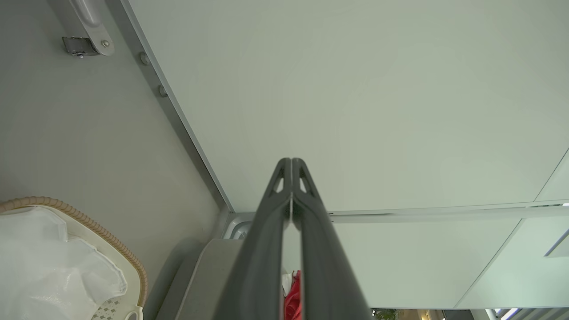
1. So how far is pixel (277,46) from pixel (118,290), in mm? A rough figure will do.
603 millimetres.
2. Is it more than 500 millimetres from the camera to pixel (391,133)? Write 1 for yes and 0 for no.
1
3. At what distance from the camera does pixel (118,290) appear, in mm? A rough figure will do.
387 millimetres.
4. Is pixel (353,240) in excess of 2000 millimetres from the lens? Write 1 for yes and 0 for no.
0
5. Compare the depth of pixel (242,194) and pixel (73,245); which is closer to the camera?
Pixel (73,245).
